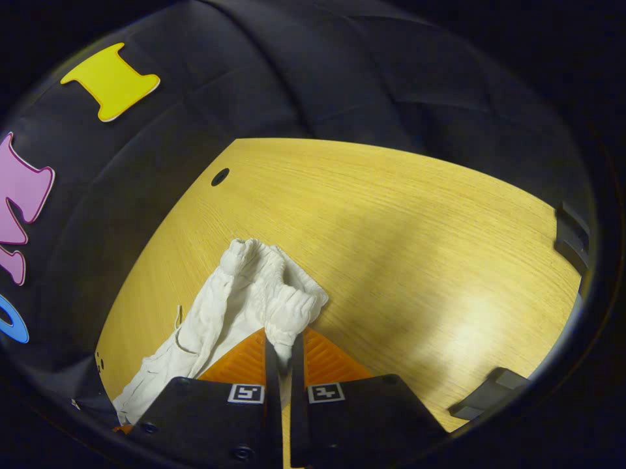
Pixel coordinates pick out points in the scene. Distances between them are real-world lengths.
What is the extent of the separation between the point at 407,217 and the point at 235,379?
0.678 ft

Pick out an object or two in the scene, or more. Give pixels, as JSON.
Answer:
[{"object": "drawstring", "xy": [178, 338]}, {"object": "gathered elastic waist", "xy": [271, 286]}]

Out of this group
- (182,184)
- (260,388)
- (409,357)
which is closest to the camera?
(260,388)

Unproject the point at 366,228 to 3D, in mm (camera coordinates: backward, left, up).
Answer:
(-213, -56, 7)

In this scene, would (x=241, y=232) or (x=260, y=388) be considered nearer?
(x=260, y=388)

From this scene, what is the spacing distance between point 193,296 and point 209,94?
1.785ft

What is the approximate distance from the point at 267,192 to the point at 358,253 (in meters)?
0.190

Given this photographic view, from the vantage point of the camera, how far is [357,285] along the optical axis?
7.17 inches

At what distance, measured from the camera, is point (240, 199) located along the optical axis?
335 millimetres

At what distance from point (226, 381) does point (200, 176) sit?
0.572m

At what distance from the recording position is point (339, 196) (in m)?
0.251

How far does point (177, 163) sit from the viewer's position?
42.8 cm

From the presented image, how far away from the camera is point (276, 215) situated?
10.98 inches

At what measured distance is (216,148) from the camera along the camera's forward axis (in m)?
0.505

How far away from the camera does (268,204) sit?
29.7 cm

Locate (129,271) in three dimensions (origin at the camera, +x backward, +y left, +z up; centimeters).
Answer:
(-41.9, 51.9, -11.9)

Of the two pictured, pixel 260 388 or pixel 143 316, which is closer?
pixel 260 388

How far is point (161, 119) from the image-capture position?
1.050 ft
